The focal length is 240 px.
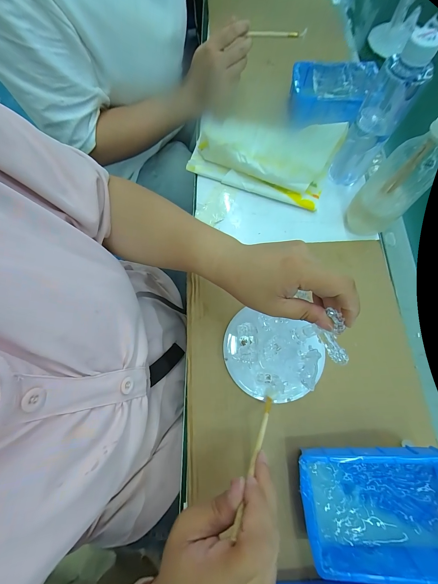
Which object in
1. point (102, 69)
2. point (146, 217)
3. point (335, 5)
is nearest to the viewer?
point (146, 217)

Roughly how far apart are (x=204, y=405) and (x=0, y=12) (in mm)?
533

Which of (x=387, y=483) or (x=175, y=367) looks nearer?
(x=387, y=483)

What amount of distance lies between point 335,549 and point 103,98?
691mm

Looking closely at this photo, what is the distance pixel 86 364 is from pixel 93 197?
16.0 centimetres

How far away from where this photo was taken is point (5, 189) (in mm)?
169

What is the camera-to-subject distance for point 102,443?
0.608 ft

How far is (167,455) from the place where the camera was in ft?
1.047

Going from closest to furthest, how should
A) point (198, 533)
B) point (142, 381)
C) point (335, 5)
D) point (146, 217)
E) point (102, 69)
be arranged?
point (198, 533) → point (142, 381) → point (146, 217) → point (102, 69) → point (335, 5)

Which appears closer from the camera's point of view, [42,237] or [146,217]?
[42,237]

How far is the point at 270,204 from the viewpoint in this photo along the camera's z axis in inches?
15.75

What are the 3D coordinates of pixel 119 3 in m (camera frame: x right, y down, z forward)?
(-0.194, -0.558, 0.481)

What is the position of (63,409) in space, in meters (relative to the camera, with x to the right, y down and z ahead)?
(-0.113, 0.086, 0.170)

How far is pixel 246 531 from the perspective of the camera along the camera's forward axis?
140 millimetres

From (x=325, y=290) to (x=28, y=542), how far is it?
0.260 metres

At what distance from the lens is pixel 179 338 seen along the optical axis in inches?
16.00

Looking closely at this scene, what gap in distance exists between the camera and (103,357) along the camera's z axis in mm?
197

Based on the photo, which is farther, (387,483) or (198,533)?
(387,483)

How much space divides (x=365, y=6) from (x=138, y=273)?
0.974 meters

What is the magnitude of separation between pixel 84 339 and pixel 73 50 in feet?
1.427

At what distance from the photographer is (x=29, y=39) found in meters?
0.320

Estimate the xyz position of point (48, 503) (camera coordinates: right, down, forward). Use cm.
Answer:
(-11.2, 13.9, 15.1)

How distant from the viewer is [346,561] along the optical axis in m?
0.209
